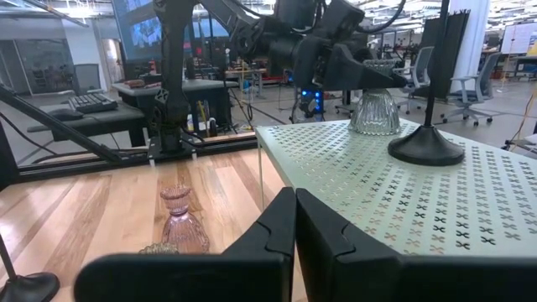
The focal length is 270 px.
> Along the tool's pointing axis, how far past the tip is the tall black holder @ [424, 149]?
Roughly 150 mm.
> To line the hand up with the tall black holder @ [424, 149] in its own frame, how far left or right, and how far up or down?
It's 138 mm to the right and 34 mm down.
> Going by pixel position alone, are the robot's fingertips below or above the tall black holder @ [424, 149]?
In the photo, the robot's fingertips are below the tall black holder @ [424, 149].
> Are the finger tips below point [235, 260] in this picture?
No.
